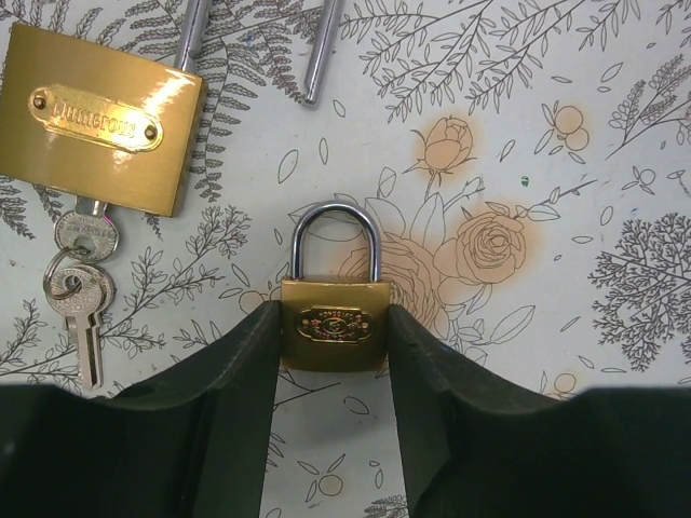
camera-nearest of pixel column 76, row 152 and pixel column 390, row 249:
pixel column 76, row 152
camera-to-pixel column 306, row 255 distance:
6 inches
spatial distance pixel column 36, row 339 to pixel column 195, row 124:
4 inches
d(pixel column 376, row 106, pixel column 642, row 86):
4 inches
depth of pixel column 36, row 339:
6 inches
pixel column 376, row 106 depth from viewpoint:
6 inches
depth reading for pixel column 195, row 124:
5 inches
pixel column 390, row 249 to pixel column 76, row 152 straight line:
4 inches
